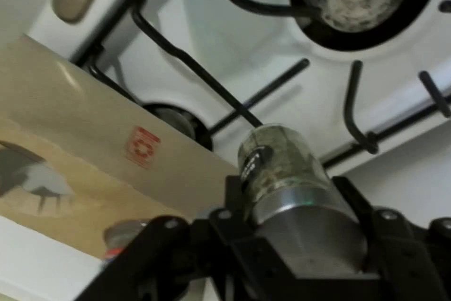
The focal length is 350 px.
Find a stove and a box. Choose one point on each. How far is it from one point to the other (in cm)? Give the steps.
Stove: pixel (323, 95), depth ≈ 30.8 cm
Box: pixel (90, 141), depth ≈ 22.7 cm
Offset across the image ≈ 18.2 cm
Depth offset = 30.8 − 22.7 = 8.1 cm
Straight-line distance = √(offset across the image² + depth offset²) = √(18.2² + 8.1²) = 19.9 cm
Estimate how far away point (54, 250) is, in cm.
53.1
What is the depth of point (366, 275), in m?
0.097
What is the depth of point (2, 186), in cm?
27.0
